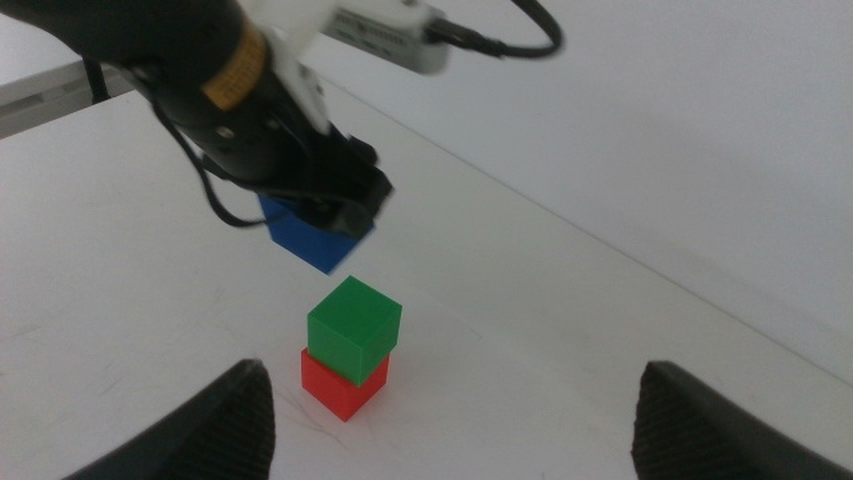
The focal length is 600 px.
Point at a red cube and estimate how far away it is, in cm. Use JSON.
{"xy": [344, 398], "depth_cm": 47.1}
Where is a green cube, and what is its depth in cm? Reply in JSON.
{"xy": [353, 320], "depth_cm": 42.9}
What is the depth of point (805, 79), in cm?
48.6
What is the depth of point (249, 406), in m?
0.10
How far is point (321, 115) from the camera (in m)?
0.29
